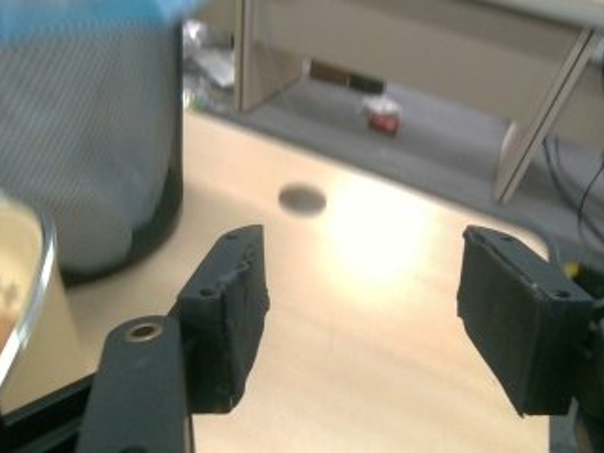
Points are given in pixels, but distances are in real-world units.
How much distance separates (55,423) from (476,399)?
29.0 centimetres

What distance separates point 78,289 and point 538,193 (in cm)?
175.0

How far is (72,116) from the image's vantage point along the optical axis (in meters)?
0.241

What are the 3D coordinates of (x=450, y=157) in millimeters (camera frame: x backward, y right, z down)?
(-1713, 634, -294)

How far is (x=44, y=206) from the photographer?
266 millimetres

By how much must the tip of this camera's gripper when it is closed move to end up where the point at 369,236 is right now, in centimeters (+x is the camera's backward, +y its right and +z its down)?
(-28.9, 5.1, 0.2)

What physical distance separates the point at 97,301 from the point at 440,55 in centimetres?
133.2

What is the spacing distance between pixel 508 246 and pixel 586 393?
0.101 ft

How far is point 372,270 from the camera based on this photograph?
36.9cm

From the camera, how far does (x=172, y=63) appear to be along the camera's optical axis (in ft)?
0.933

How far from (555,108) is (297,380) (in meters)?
1.322

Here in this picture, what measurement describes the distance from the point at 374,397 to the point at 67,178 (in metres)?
0.246

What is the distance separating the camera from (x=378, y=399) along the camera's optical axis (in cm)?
27.7

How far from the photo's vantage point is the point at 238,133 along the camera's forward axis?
0.507 meters

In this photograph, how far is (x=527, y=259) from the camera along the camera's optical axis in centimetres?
7.8

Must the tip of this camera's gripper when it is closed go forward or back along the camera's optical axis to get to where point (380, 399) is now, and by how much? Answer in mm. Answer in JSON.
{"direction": "forward", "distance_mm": 165}

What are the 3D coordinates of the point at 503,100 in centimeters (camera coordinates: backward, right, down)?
(-130.8, 66.3, -41.3)

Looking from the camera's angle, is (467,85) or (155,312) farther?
(467,85)

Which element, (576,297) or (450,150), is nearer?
(576,297)

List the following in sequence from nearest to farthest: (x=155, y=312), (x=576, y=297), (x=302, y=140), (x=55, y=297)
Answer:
1. (x=576, y=297)
2. (x=55, y=297)
3. (x=155, y=312)
4. (x=302, y=140)

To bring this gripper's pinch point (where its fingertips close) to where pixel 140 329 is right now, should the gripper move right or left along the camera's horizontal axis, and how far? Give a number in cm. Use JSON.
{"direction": "left", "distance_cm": 4.1}

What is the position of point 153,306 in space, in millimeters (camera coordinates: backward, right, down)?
(-314, -111, 60)

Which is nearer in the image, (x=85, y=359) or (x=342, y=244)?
(x=85, y=359)

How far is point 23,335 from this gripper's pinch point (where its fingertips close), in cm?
11.9

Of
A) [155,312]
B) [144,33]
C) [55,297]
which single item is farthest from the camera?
[155,312]

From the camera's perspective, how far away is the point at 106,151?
0.902 feet

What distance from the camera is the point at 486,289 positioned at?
85 mm
